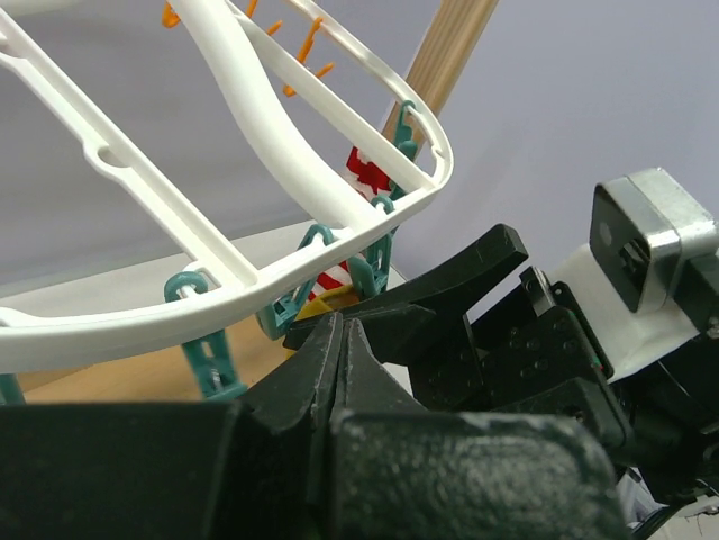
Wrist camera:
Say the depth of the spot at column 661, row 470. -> 9.3 in.
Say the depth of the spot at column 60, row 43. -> 17.0 in.
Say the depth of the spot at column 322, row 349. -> 4.3 in.
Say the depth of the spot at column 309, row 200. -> 8.1 in.
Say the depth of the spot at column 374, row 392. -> 3.3 in.
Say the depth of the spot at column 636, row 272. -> 6.4 in.
